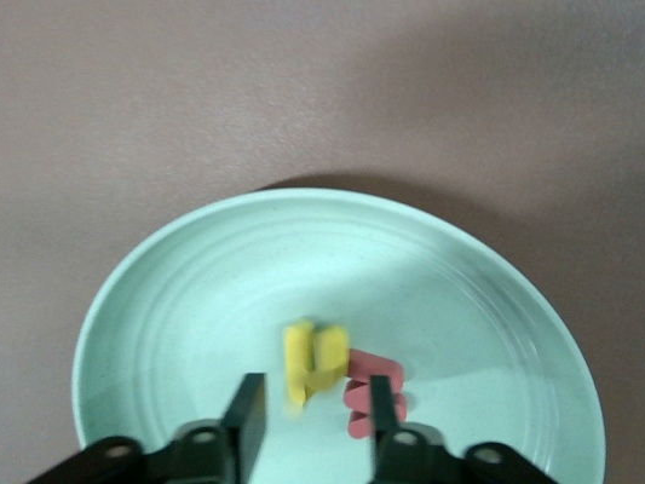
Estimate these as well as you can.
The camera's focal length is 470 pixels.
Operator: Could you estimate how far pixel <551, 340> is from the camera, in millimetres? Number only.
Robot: 150
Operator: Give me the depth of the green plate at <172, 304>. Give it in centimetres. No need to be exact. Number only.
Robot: 19
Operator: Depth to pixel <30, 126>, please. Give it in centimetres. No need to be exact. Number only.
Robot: 19
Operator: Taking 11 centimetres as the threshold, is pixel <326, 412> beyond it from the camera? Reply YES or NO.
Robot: YES
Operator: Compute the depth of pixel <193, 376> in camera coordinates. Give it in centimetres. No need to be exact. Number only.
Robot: 21
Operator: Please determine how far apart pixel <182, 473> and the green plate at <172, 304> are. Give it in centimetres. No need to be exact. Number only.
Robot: 10
